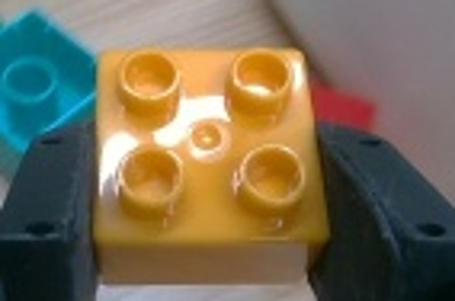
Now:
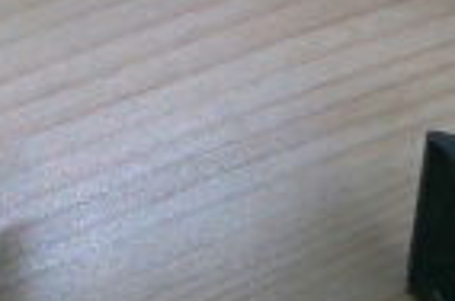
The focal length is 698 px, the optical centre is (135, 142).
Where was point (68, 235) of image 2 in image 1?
out of view
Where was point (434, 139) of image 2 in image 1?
on the gripper
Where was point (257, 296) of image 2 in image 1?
out of view
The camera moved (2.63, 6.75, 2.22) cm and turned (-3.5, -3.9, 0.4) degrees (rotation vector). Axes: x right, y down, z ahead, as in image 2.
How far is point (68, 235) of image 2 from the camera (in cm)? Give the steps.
Same point in image 1: out of view, so can't triangulate
Depth ≈ 10.9 cm
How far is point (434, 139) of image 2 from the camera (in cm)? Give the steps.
Same point in image 1: it moves with the camera, so can't triangulate
Depth ≈ 8.7 cm
